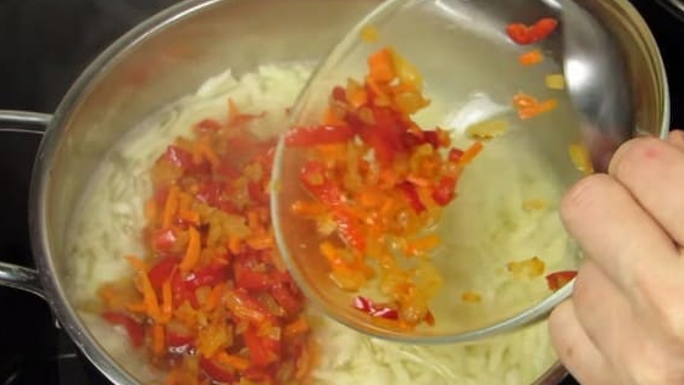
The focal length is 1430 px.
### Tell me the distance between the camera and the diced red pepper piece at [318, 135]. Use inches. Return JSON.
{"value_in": 24.9}

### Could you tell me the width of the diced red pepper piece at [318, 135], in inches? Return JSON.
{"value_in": 0.3}

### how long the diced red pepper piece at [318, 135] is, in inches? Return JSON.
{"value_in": 1.2}

